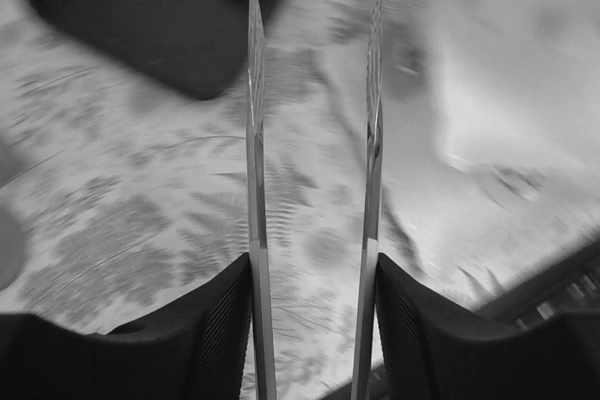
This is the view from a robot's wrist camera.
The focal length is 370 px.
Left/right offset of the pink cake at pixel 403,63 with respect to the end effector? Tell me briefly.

3.0in to the right, more or less.

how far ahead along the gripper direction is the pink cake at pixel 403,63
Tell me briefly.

About 9.4in.

